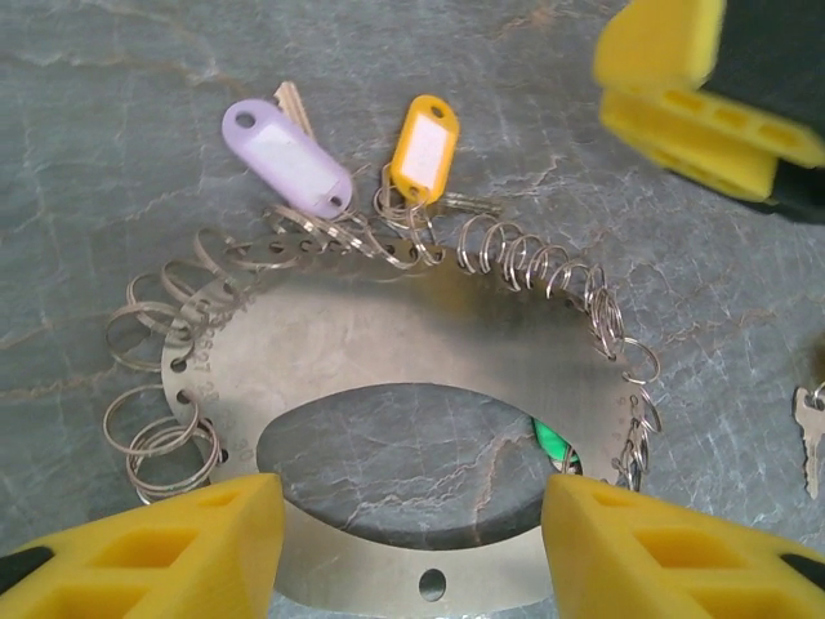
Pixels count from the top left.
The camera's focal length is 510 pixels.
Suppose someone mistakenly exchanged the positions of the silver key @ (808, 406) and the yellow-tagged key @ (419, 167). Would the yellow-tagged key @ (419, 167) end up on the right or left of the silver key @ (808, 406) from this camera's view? right
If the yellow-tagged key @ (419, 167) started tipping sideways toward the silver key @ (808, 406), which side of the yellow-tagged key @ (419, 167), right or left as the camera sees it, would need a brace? right
